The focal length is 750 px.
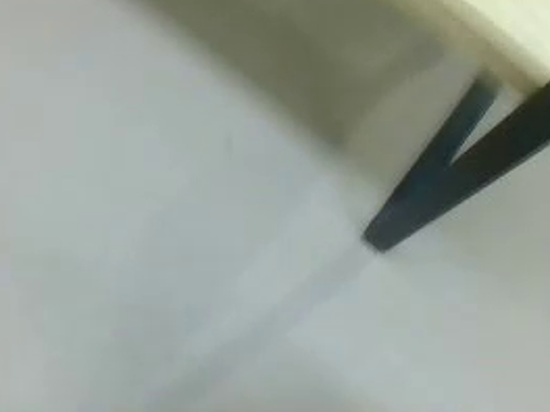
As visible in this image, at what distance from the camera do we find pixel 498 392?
29.6cm

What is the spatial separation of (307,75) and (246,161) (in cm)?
4.5

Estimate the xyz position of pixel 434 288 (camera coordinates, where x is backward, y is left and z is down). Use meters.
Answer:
(-0.300, -0.065, 0.033)

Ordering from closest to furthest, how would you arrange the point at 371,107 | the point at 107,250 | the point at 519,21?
the point at 519,21 < the point at 107,250 < the point at 371,107

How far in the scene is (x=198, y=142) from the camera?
11.79 inches

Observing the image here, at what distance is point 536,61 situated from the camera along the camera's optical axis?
0.145 metres

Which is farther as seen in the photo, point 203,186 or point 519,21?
point 203,186

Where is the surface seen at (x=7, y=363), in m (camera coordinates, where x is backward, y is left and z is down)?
(-0.274, 0.103, 0.061)

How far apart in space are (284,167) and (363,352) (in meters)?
0.080

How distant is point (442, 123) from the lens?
314 mm

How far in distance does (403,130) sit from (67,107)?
0.456ft

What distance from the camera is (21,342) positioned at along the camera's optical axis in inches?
10.88

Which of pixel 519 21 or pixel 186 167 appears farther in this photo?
pixel 186 167

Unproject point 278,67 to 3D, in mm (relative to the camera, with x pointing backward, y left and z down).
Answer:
(-310, -2, -58)

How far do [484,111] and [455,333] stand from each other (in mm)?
96

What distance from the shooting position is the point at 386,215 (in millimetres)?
281

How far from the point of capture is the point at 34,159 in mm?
290

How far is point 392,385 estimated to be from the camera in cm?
29.1

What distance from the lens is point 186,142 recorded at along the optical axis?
29.9cm

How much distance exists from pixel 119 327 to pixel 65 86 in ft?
0.331

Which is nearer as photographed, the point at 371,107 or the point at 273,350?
the point at 273,350

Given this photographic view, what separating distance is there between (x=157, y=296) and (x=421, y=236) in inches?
4.30

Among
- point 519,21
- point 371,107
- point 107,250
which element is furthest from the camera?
point 371,107
